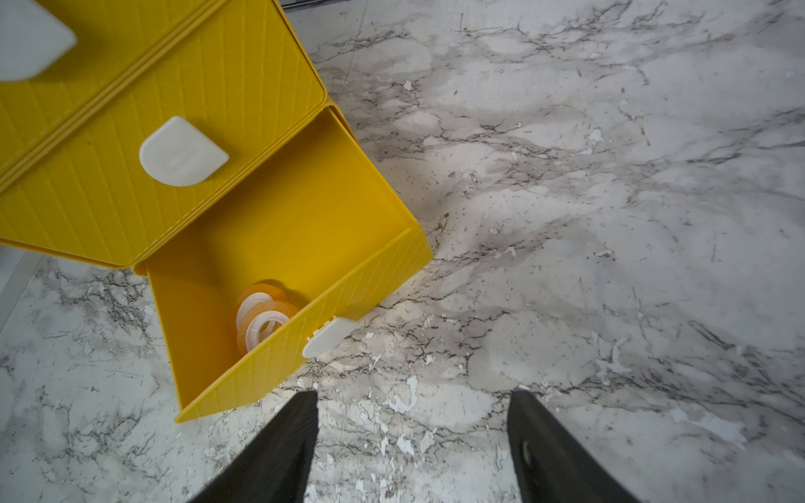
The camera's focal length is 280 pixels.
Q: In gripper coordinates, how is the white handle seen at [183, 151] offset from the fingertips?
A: left 12.8 cm, up 6.3 cm and forward 10.4 cm
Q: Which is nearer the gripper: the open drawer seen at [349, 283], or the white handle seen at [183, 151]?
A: open drawer
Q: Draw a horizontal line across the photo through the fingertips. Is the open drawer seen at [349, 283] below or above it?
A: above
